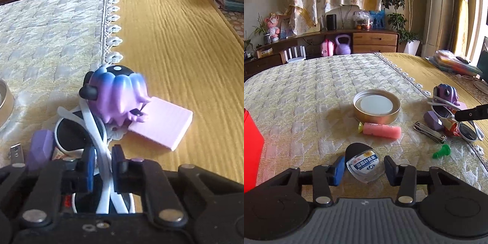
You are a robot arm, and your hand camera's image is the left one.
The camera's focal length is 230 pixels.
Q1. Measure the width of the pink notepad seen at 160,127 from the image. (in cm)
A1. ~3.6 cm.

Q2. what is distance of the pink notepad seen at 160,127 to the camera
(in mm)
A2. ~180 mm.

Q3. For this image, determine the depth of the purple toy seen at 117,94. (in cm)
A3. ~17.1 cm.

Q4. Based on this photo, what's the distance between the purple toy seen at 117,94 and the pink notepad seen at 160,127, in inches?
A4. ~1.7 in.

